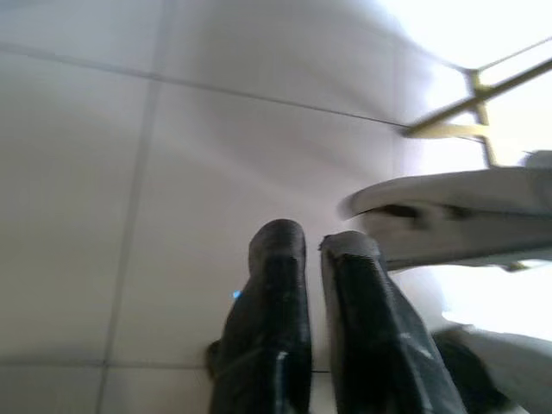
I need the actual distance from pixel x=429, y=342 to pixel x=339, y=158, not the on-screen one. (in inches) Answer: approx. 29.2 inches
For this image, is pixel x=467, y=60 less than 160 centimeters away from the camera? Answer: yes
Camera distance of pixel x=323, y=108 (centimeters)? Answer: approx. 79.3 centimeters
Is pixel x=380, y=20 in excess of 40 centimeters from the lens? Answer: yes
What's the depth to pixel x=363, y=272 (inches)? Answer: approx. 2.7 inches
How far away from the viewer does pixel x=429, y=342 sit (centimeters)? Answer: approx. 6.5 centimeters
